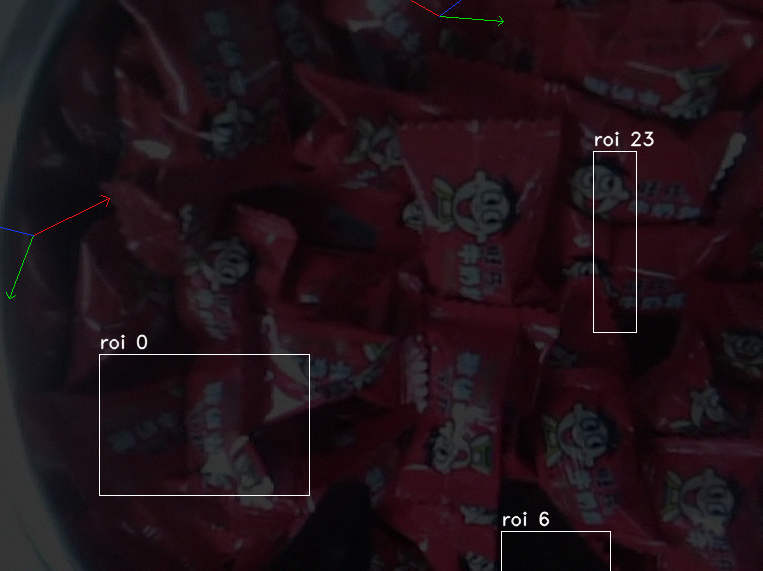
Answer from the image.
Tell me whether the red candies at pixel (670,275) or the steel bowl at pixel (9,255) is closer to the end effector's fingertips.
Nearer: the red candies
